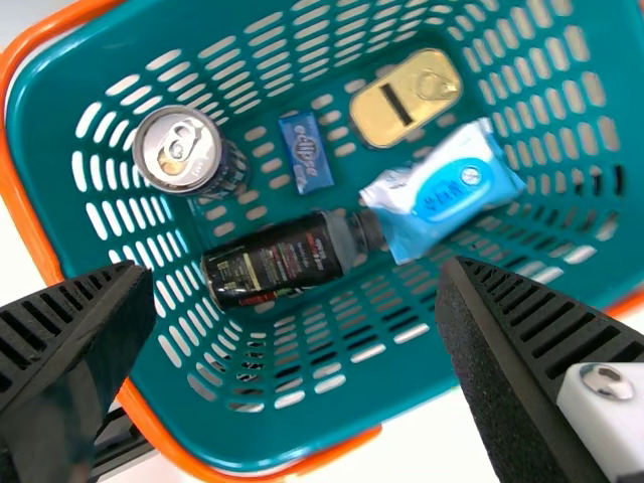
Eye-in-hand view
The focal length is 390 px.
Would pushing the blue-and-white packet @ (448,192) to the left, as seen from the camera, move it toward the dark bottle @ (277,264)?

yes

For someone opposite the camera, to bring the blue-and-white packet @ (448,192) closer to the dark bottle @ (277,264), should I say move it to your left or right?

right

